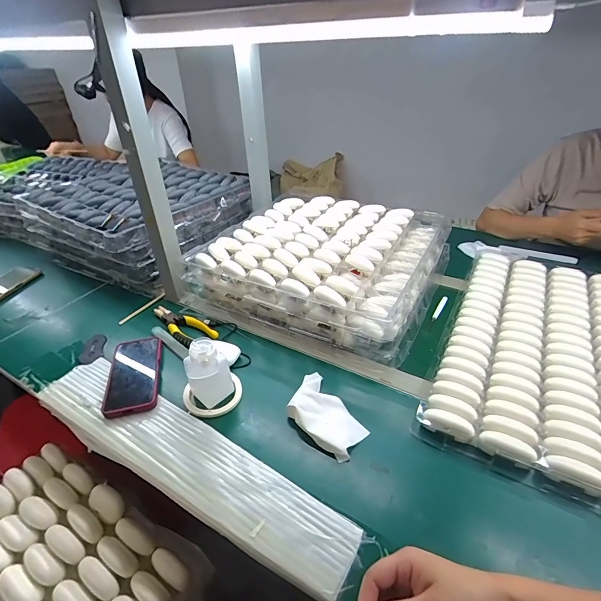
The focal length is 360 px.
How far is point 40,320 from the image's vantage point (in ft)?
2.54

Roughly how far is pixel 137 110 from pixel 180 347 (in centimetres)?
41.1

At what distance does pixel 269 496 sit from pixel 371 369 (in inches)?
10.39

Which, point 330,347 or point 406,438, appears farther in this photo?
point 330,347

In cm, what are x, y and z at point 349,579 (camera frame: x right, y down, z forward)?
(5.3, 29.7, 38.7)

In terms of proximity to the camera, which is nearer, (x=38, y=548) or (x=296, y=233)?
(x=38, y=548)

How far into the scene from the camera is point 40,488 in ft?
1.96

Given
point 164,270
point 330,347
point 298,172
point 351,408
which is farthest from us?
point 298,172

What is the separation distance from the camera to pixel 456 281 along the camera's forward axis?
82.9 centimetres

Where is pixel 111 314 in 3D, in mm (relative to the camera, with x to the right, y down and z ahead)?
(-411, 30, 792)

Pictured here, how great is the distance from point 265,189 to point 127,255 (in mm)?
391

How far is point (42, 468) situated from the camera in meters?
0.61

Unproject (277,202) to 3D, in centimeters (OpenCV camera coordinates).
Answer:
(-6.0, -25.9, 96.3)

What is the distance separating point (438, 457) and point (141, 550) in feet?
1.44

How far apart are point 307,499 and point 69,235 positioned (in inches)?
29.85

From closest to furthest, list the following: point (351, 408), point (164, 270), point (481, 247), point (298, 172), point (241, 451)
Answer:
point (241, 451), point (351, 408), point (164, 270), point (481, 247), point (298, 172)

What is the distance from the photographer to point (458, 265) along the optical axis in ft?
3.11

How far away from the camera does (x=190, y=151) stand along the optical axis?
1530 millimetres

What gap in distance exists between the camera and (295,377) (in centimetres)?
63.8

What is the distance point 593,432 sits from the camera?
48.3 centimetres

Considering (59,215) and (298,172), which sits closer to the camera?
(59,215)

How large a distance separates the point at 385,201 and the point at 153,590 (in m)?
1.96

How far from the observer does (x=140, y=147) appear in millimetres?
626
